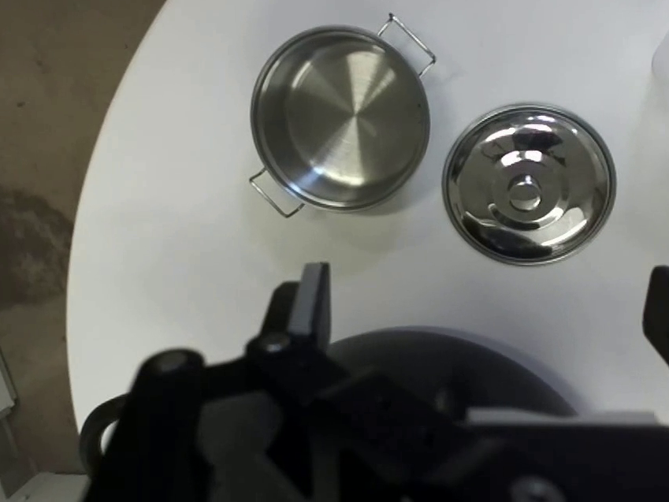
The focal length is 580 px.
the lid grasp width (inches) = 3.7
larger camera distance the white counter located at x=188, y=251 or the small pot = white counter
